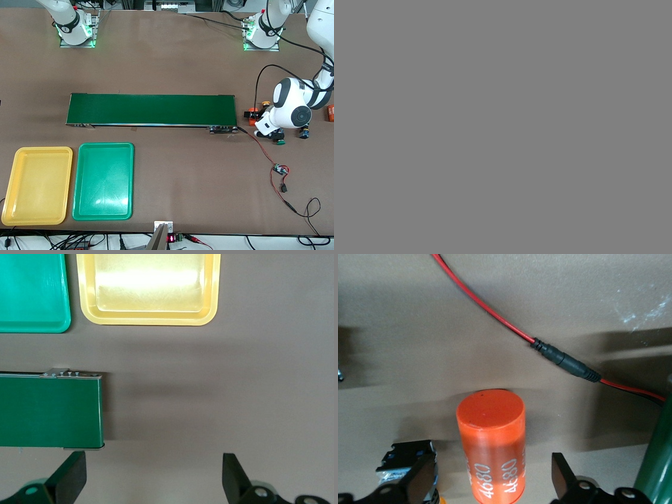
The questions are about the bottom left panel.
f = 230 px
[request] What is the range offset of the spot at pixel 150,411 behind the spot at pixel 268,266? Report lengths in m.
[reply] The spot at pixel 150,411 is 0.087 meters farther back.
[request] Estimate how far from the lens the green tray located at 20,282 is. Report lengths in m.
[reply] The depth is 0.456 meters.
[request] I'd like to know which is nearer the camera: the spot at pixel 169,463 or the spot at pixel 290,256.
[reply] The spot at pixel 290,256 is closest.
